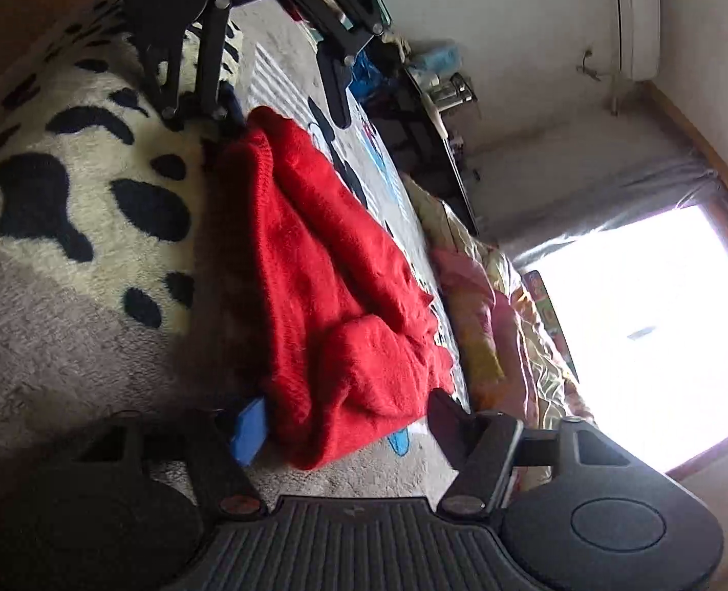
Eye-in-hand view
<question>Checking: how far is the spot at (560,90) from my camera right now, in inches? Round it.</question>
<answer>Roughly 77 in</answer>
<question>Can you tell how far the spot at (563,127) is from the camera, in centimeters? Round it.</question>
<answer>Roughly 215 cm</answer>
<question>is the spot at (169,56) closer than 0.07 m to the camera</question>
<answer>No</answer>
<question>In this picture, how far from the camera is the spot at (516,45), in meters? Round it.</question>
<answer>Roughly 1.69 m</answer>
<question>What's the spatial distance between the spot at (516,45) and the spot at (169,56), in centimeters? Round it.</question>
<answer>Roughly 223 cm</answer>
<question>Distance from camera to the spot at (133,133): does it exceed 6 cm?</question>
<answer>Yes</answer>
